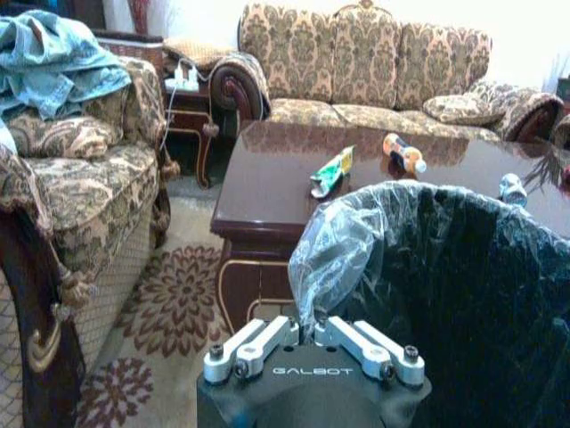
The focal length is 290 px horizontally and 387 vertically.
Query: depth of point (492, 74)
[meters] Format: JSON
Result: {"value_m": 2.68}
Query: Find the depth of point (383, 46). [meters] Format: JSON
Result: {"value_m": 2.28}
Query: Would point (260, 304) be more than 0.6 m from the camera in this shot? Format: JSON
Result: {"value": true}
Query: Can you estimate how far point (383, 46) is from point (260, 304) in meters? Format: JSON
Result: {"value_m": 2.07}
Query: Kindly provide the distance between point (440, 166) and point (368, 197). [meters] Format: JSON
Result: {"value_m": 1.03}
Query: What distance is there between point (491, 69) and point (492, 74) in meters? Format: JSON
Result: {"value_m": 0.04}
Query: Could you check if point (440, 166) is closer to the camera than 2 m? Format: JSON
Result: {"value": true}
